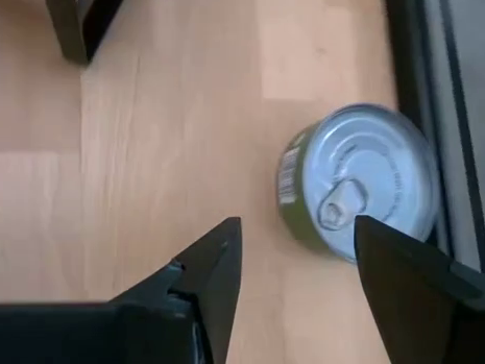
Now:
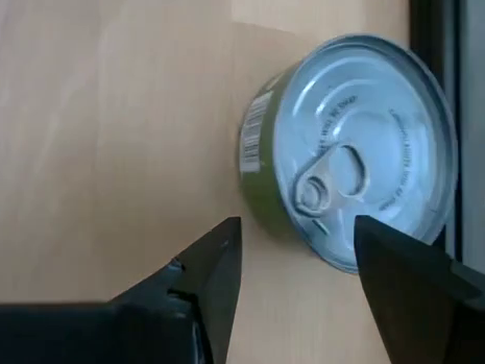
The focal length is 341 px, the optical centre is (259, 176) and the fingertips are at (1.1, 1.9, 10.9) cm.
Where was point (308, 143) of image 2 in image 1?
[326, 180]
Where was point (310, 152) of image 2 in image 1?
[327, 187]
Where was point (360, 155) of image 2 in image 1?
[363, 185]
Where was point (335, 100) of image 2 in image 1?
[342, 149]
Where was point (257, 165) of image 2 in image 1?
[292, 198]
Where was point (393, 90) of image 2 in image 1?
[382, 137]
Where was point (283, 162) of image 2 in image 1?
[310, 195]
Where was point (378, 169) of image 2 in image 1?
[376, 193]
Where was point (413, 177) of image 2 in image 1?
[403, 197]
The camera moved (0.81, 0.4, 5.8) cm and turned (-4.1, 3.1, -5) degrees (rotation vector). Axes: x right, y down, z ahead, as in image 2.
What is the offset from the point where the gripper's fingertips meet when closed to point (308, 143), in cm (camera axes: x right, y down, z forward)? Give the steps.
In image 1: (326, 180)
Lens distortion: small
With the camera's turn undone = (326, 180) rotated by (4.1, -3.1, 5) degrees = (308, 161)
Parallax in y = 161 - 143 = 18 px
Pixels from centre = 161 - 176 = -15 px
Depth = (focal length * move down - pixels from centre * move ahead) / parallax = (341 * 0.4 - (-15) * 5.8) / 18 = (136.4 - (-87)) / 18 = 223.4 / 18 = 12.4 cm
Right of the camera = (x - centre x) * depth / focal length = (308 - 259) * 12.4 / 341 = 1.8 cm
Down from the camera = (y - centre y) * depth / focal length = (143 - 176) * 12.4 / 341 = -1.2 cm
Offset = (right, down, depth) - fingertips = (1.8, -1.2, 12.4) - (1.1, 1.9, 10.9) = (0.7, -3.1, 1.5) cm
Between the fingers? no
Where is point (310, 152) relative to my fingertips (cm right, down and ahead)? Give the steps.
In image 1: (327, 187)
Lens distortion: small
With the camera's turn undone = (327, 187) rotated by (4.1, -3.1, 5) degrees = (308, 168)
Parallax in y = 168 - 152 = 16 px
Pixels from centre = 168 - 176 = -8 px
Depth = (focal length * move down - pixels from centre * move ahead) / parallax = (341 * 0.4 - (-8) * 5.8) / 16 = (136.4 - (-46.4)) / 16 = 182.8 / 16 = 11.4 cm
Right of the camera = (x - centre x) * depth / focal length = (310 - 259) * 11.4 / 341 = 1.7 cm
Down from the camera = (y - centre y) * depth / focal length = (152 - 176) * 11.4 / 341 = -0.8 cm
Offset = (right, down, depth) - fingertips = (1.7, -0.8, 11.4) - (1.1, 1.9, 10.9) = (0.6, -2.7, 0.5) cm
Between the fingers? no
